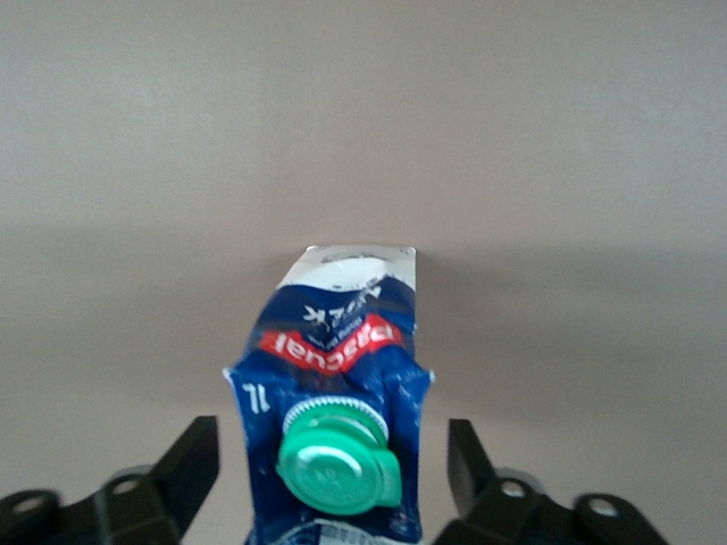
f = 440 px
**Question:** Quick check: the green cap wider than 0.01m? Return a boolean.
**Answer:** True

